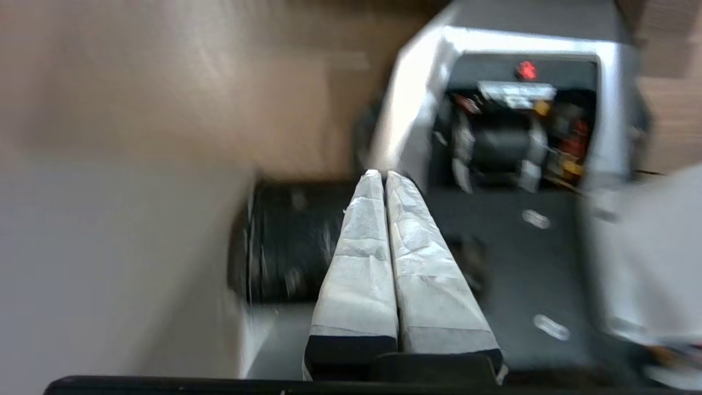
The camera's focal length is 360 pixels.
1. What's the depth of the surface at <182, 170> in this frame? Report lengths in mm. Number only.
877
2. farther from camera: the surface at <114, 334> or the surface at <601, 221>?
surface at <114, 334>
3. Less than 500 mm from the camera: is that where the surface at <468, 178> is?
nope
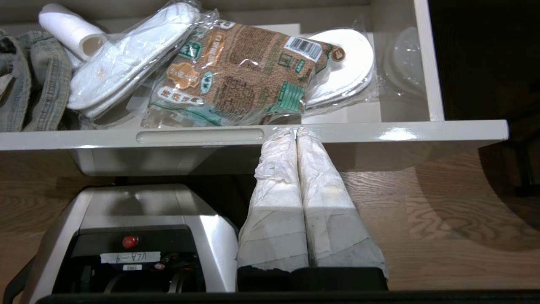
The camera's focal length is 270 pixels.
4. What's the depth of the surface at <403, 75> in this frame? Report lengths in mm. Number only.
362
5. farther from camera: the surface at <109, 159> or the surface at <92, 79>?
surface at <92, 79>
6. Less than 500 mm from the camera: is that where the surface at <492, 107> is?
nope
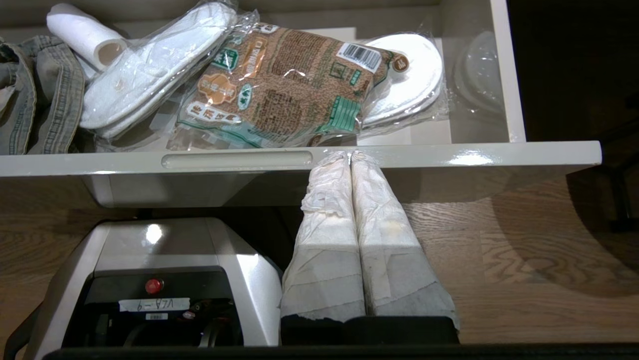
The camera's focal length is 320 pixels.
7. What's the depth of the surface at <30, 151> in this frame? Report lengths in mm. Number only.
432
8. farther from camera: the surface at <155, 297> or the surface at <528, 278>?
surface at <528, 278>
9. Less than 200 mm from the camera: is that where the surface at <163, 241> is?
nope
